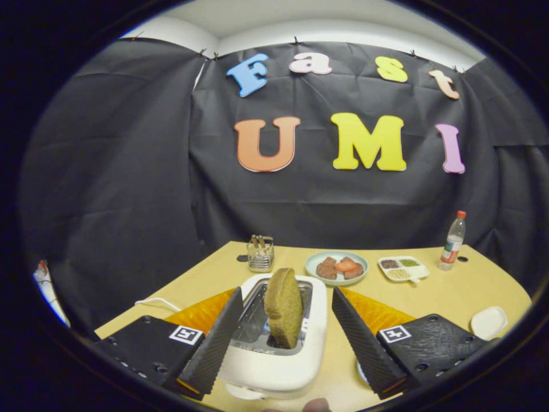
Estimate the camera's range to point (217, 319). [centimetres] I'd say 8.6 cm.
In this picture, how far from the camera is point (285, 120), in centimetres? I'd say 81.3 cm.
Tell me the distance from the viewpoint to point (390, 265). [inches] Its depth is about 19.8 in.
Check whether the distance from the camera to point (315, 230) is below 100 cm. Yes.
